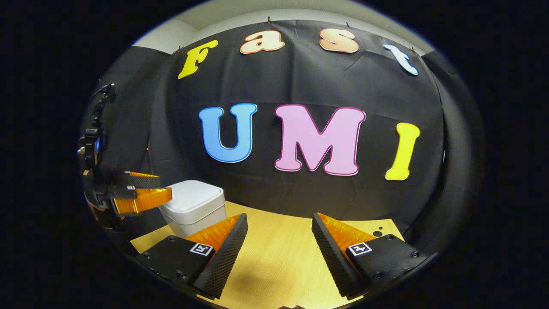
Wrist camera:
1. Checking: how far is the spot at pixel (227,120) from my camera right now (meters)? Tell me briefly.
Somewhere near 0.610 m.
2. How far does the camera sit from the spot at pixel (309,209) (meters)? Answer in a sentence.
It's about 0.623 m away.
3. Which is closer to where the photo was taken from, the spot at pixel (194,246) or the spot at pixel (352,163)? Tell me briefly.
the spot at pixel (194,246)
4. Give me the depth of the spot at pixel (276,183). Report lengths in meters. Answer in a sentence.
The spot at pixel (276,183) sits about 0.629 m away.
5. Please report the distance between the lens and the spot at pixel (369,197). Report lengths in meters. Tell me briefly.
Approximately 0.495 m.
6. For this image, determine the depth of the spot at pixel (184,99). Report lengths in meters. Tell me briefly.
Depth: 0.665 m.
